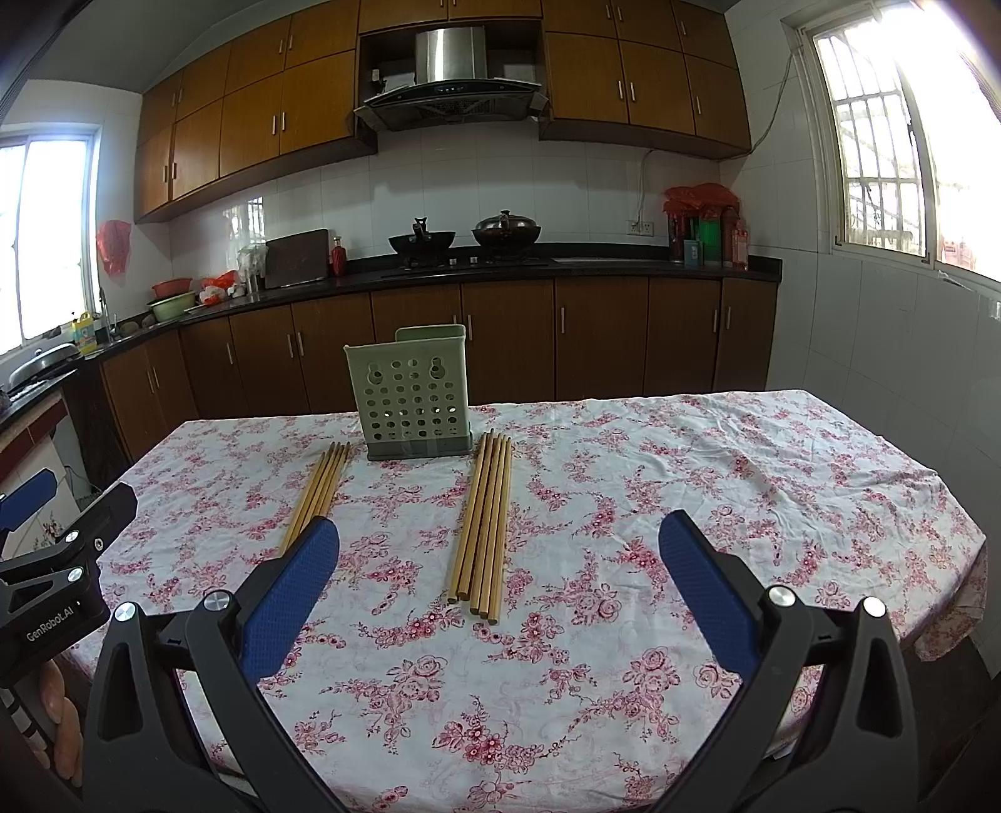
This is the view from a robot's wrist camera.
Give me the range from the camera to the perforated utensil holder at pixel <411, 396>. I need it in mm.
408 mm
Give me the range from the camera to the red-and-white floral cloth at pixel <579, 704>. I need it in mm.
169 mm
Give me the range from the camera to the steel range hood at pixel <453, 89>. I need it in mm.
1205 mm
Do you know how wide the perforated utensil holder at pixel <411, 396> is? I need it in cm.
12.4 cm
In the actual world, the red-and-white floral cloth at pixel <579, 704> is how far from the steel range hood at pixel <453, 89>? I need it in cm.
183.7 cm
